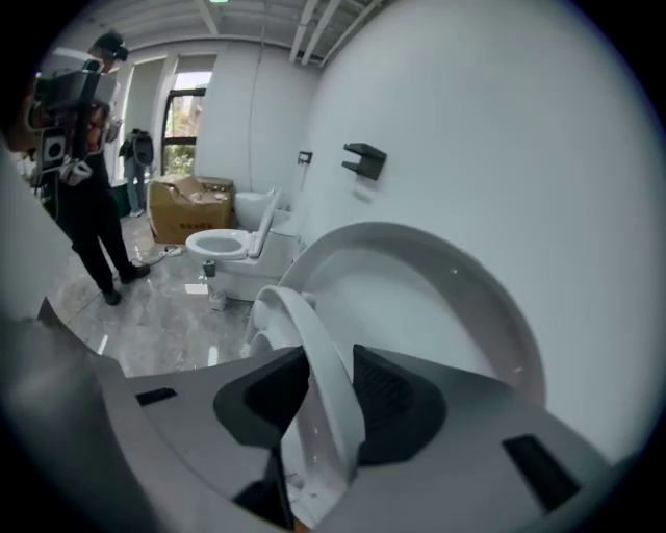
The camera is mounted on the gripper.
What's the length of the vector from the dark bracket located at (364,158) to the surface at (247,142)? Approx. 221.0 centimeters
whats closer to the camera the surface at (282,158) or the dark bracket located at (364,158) The dark bracket located at (364,158)
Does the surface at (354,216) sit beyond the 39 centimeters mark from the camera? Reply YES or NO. YES
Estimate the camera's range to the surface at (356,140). Approx. 60.7 centimeters
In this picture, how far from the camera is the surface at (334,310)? Approx. 20.6 centimeters
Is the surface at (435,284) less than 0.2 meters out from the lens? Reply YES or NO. YES
